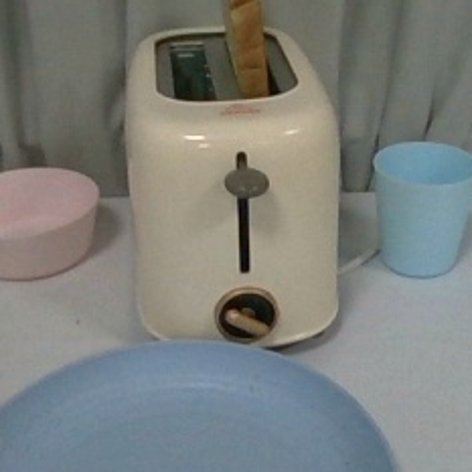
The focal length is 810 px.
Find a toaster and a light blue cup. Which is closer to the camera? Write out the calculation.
Toaster: pixel (236, 179), depth ≈ 44.8 cm
Light blue cup: pixel (416, 203), depth ≈ 57.9 cm
Compare the depths: 44.8 < 57.9
Closer: toaster
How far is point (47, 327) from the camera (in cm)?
56.9
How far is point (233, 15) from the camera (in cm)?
50.7
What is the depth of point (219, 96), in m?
0.505
